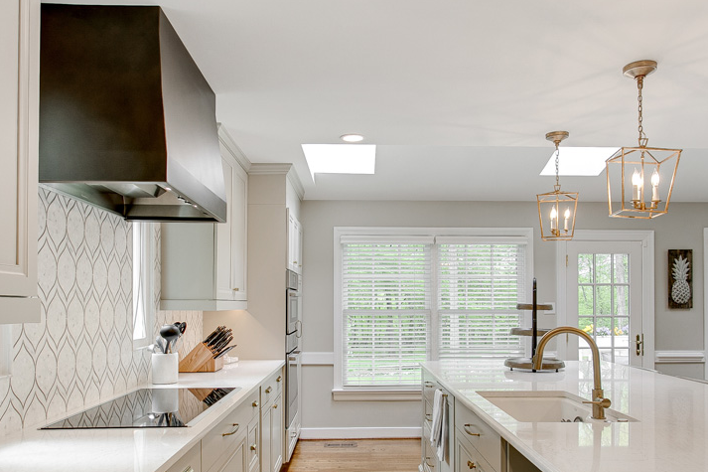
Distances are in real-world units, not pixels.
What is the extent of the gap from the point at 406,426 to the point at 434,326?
1.02 m

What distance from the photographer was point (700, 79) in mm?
2764

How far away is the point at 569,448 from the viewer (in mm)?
1504

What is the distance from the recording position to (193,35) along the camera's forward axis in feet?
7.76

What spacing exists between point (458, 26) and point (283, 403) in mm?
2987

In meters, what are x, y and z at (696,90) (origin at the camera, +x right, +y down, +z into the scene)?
(1.70, -0.71, 2.91)

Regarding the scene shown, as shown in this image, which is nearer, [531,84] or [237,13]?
[237,13]

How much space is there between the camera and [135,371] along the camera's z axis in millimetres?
3019

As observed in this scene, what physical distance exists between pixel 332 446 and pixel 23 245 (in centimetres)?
425

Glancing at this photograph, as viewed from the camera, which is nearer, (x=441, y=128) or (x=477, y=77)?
(x=477, y=77)

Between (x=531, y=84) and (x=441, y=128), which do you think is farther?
(x=441, y=128)

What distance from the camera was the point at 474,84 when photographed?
2.86 metres

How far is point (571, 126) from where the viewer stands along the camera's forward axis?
3548 mm

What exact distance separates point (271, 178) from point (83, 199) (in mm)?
2297

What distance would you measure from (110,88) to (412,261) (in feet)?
13.3

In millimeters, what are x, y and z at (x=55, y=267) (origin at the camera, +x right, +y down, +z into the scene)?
(-1120, 127, 2247)

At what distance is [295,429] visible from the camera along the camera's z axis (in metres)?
4.90

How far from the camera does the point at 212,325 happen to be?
4.31 m

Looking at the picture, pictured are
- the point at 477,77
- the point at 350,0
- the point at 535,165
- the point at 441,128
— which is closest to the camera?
the point at 350,0

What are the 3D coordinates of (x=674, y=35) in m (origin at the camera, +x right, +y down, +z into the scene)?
(1.24, -0.77, 2.30)

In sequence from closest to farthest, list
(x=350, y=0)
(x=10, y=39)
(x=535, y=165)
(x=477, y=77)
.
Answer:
(x=10, y=39) < (x=350, y=0) < (x=477, y=77) < (x=535, y=165)

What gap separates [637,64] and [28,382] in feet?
8.89

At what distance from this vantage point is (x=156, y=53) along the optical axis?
208 centimetres
